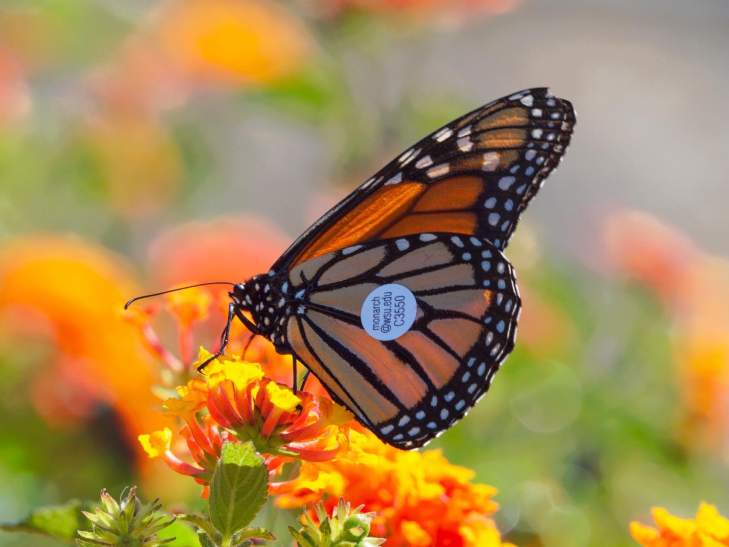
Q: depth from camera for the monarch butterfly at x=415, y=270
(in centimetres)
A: 21.5 cm
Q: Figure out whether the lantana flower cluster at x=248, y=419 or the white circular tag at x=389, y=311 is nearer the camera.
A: The lantana flower cluster
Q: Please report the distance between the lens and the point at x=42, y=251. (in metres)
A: 0.268 m
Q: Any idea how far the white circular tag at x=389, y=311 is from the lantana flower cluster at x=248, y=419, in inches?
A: 1.8 in
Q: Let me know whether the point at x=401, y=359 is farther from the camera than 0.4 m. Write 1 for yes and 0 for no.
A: 0
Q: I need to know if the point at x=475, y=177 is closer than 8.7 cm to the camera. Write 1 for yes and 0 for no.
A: 0
